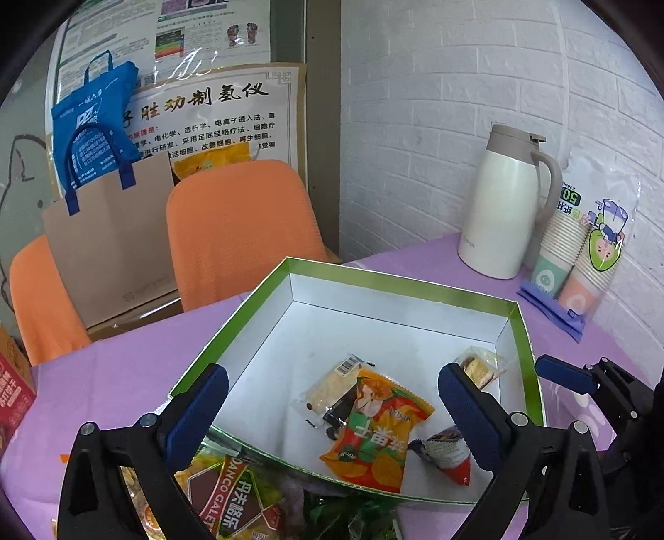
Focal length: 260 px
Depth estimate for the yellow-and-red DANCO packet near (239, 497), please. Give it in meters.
Roughly 0.112 meters from the viewpoint.
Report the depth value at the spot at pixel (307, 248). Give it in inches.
About 24.5 inches from the camera.
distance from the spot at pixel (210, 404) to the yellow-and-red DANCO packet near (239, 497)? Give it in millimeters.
Somewhere around 88 millimeters.
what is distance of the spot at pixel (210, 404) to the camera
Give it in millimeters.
It's roughly 85 millimeters from the lens.
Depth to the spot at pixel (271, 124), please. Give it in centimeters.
Estimated at 72.5 centimeters.
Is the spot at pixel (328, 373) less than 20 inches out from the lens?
yes
